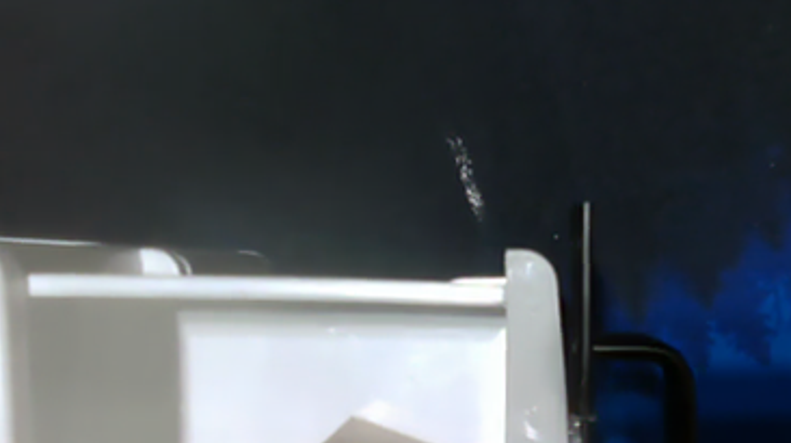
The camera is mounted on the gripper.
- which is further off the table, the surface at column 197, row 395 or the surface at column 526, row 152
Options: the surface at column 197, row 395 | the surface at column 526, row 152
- the surface at column 197, row 395
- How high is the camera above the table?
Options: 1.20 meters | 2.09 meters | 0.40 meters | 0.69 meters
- 0.40 meters
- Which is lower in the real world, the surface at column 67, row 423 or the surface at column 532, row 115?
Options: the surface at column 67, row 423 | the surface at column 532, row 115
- the surface at column 532, row 115
